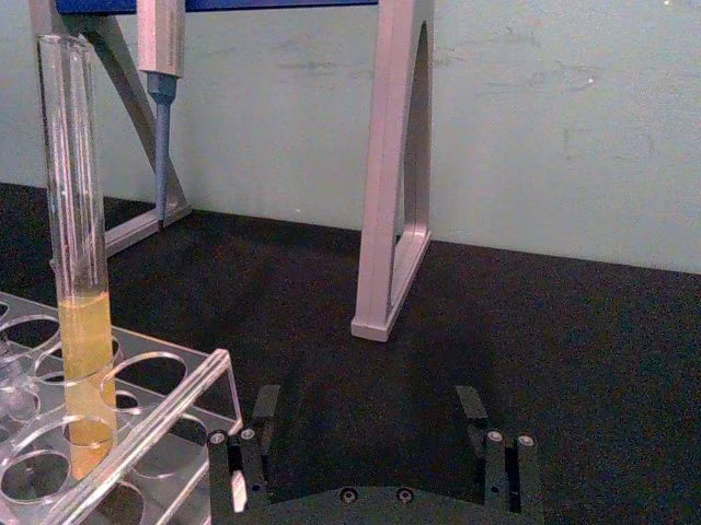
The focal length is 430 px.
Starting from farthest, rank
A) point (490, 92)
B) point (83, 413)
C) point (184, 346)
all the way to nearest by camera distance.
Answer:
1. point (490, 92)
2. point (184, 346)
3. point (83, 413)

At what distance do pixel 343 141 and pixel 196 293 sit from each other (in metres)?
0.203

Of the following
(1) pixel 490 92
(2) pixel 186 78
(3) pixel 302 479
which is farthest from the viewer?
(2) pixel 186 78

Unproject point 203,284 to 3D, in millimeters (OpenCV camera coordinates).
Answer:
(-121, 19, 361)

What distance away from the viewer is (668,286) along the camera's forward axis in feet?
1.144

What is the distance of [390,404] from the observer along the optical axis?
24.5cm

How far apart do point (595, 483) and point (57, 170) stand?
0.869ft

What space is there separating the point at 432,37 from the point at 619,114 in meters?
0.171

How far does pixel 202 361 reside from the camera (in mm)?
171

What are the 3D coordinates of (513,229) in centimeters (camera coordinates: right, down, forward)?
(15.7, -3.2, 40.9)

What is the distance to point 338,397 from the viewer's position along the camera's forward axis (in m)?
0.250

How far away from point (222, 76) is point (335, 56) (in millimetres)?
123

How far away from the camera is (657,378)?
25.8cm

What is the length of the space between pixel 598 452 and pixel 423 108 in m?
0.250

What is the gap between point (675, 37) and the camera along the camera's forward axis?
0.309m

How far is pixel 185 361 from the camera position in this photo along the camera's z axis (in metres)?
0.173

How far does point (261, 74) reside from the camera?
422 mm

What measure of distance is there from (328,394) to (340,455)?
42 mm

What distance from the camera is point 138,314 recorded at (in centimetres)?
32.6

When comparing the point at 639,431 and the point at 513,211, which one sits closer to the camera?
the point at 639,431

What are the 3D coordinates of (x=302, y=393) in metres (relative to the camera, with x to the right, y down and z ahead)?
(-0.027, 0.077, 0.255)

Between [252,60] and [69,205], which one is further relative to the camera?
[252,60]
